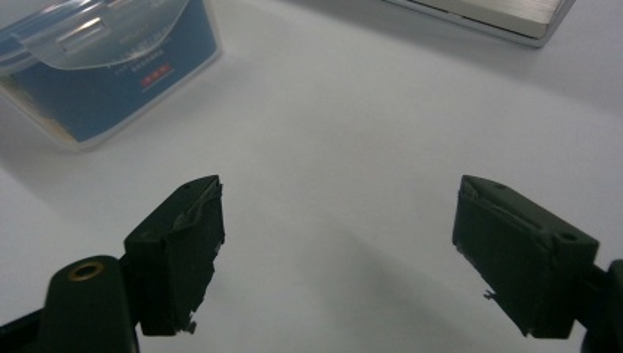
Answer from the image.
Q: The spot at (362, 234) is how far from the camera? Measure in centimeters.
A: 14.9 cm
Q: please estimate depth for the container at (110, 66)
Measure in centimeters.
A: 16.8 cm
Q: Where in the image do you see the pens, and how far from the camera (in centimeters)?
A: Not visible
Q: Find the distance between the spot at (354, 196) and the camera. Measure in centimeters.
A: 15.9 cm
